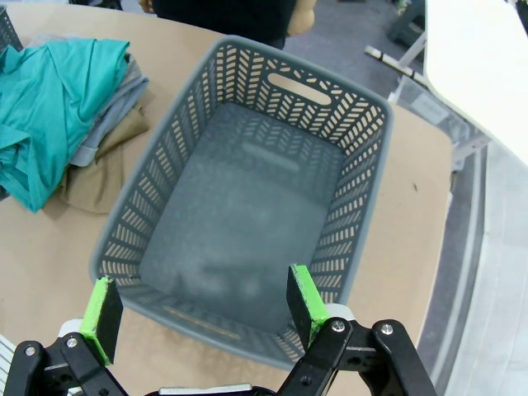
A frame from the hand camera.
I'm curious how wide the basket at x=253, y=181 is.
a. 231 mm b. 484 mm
a. 231 mm
